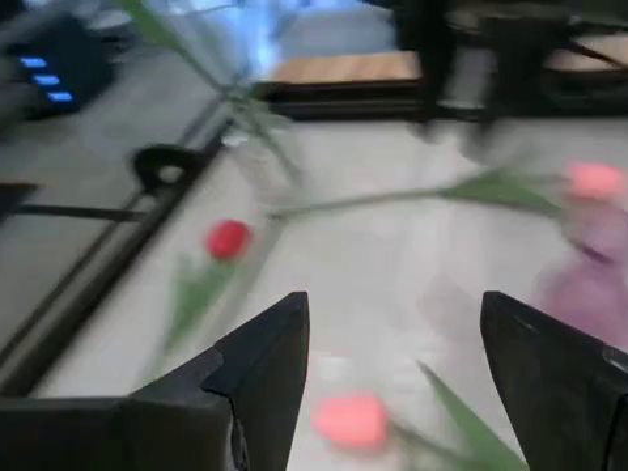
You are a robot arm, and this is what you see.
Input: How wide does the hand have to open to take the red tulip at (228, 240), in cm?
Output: 3.8
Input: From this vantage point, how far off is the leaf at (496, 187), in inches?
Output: 15.4
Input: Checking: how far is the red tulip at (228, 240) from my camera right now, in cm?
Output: 40.9
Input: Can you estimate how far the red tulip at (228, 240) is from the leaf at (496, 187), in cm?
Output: 25.8
